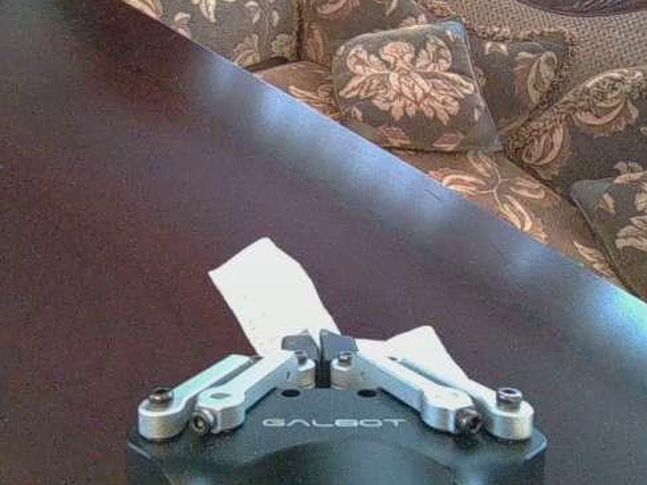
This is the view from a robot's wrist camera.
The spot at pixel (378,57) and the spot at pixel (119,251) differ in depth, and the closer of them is the spot at pixel (119,251).
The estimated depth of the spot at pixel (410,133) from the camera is 110.6 cm.
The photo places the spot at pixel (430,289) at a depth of 28.1 cm.
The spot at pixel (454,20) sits 127.4 cm from the camera.
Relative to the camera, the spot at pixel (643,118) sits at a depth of 110.3 cm.
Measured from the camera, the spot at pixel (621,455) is 24.1 cm away.
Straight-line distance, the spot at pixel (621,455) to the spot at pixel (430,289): 11.0 cm.
